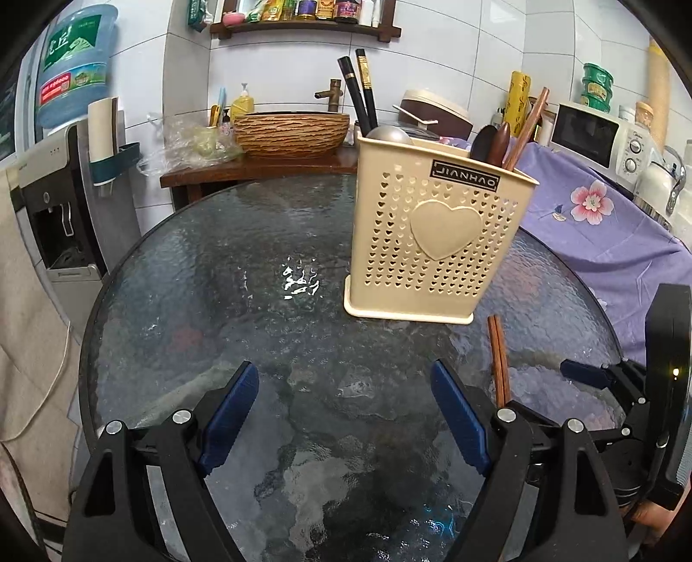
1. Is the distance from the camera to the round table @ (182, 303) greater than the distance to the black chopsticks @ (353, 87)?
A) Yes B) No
A
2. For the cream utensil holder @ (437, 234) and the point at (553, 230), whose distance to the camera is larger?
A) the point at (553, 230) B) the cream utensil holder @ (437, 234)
A
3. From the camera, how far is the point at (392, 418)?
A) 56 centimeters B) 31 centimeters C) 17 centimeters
C
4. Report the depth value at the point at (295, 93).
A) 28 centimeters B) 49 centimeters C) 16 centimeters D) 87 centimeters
D
